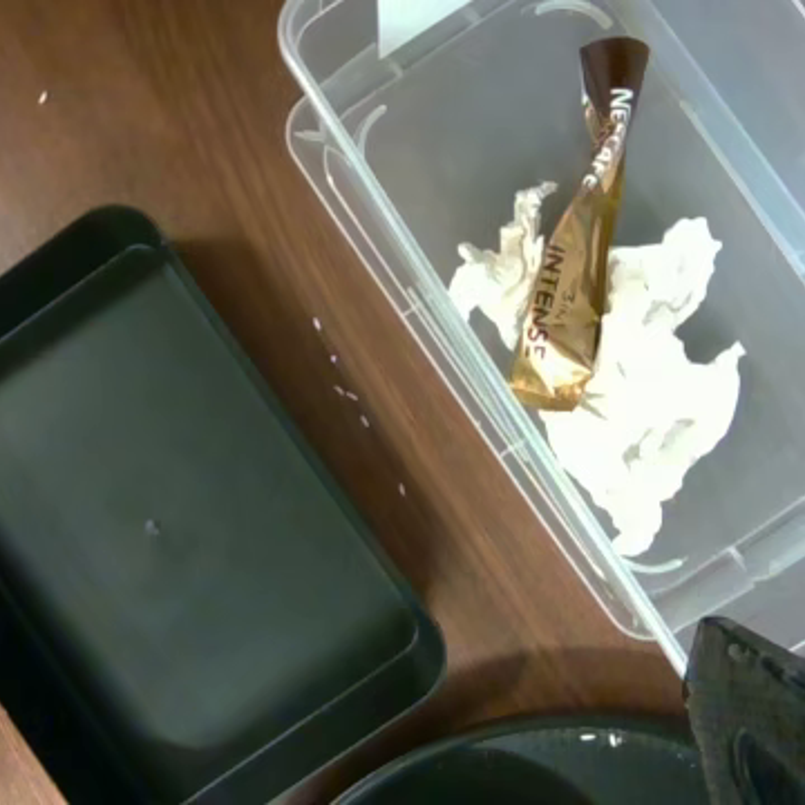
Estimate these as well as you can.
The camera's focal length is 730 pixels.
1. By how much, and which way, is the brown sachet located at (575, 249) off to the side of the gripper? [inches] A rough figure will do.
right by 4
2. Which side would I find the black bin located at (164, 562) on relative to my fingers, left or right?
left
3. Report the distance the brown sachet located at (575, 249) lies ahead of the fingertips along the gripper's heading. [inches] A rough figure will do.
10
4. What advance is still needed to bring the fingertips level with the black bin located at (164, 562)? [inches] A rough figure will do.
9
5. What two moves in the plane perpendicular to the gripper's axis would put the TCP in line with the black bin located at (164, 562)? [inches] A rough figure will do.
left by 4 and down by 6
